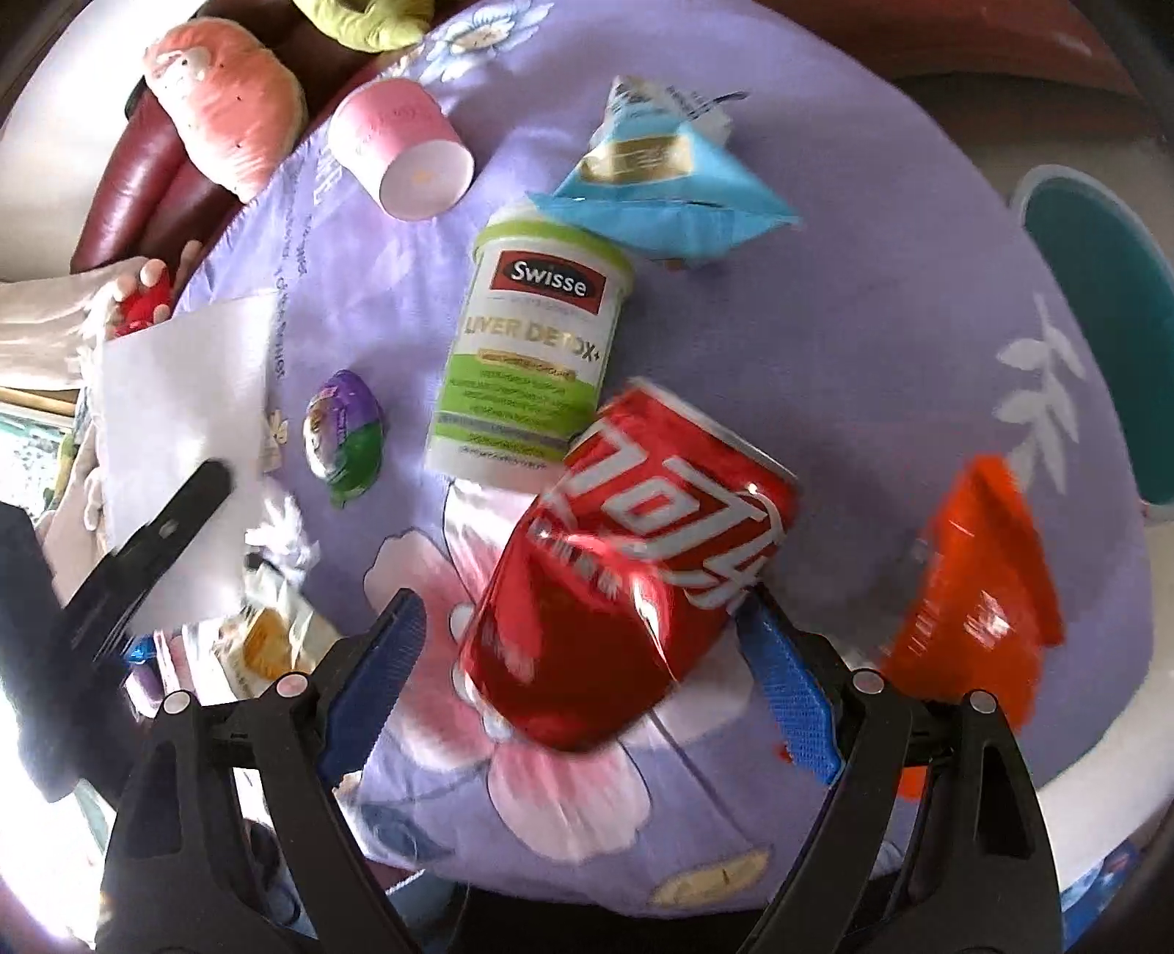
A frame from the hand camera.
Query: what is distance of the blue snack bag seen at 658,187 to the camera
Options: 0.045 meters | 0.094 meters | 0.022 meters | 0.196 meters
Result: 0.094 meters
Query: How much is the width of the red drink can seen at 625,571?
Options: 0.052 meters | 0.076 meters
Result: 0.052 meters
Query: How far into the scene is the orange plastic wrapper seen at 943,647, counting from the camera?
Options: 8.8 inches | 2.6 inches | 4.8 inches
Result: 2.6 inches
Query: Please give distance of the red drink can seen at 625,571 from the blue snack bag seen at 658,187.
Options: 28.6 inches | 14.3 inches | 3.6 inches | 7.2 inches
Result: 3.6 inches
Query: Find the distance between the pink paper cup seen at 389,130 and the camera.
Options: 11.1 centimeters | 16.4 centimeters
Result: 16.4 centimeters
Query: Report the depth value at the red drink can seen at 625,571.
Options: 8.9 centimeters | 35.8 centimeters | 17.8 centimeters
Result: 8.9 centimeters
